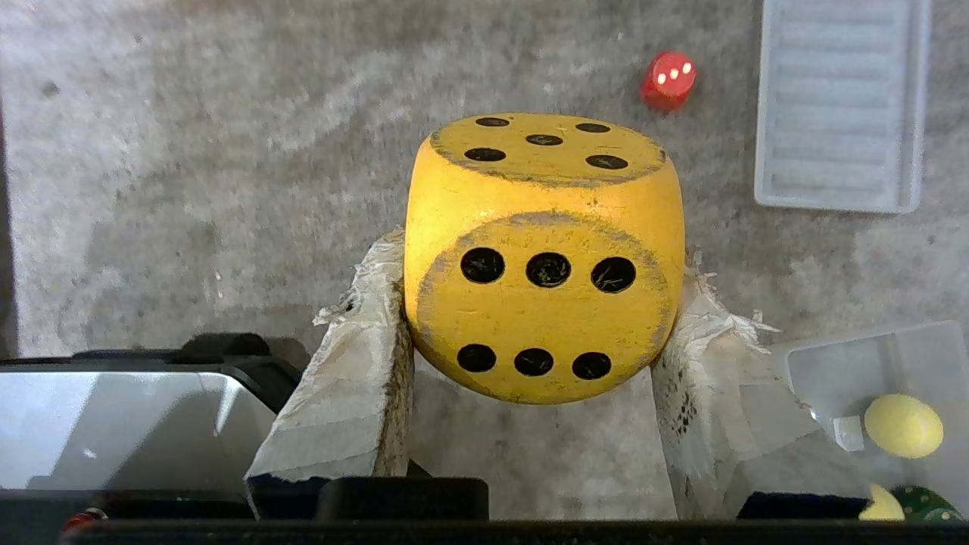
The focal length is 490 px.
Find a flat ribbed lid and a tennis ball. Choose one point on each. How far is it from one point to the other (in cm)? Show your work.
Flat ribbed lid: at (839, 106), depth: about 56.7 cm
Tennis ball: at (903, 425), depth: about 50.9 cm
Difference across the image: about 36.1 cm
Depth difference = 56.7 - 50.9 = 5.8 cm
Total distance = sqrt(difference across the image^2 + depth difference^2) = sqrt(36.1^2 + 5.8^2) = 36.6 cm
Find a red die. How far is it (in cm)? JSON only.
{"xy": [669, 76], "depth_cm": 53.1}
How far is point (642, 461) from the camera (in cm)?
58.1
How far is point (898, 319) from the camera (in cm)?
56.4
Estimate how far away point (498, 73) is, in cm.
59.6
